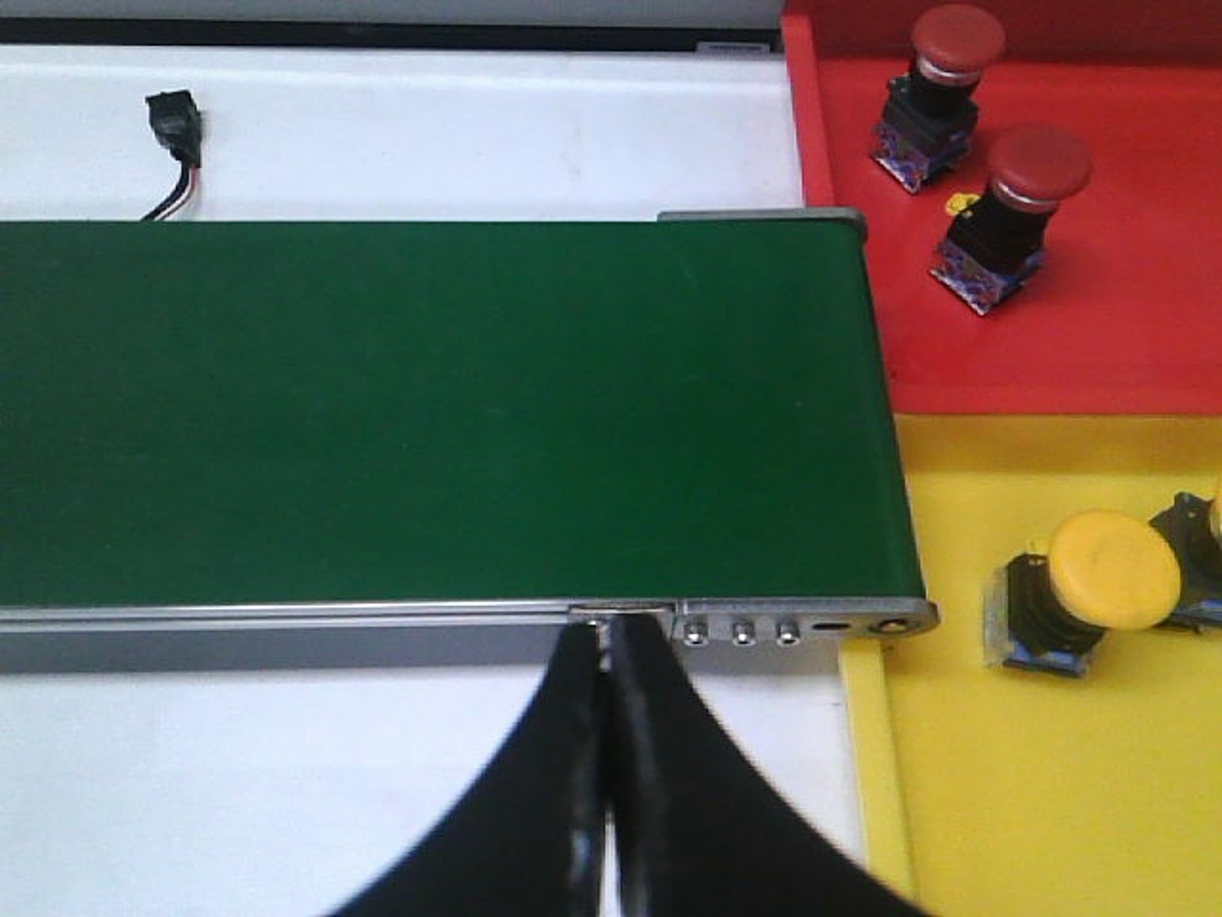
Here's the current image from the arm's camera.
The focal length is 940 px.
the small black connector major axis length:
3 centimeters
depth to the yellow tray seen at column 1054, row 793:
32 centimeters
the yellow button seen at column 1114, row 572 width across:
4 centimeters
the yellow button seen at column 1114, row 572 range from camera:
28 centimeters
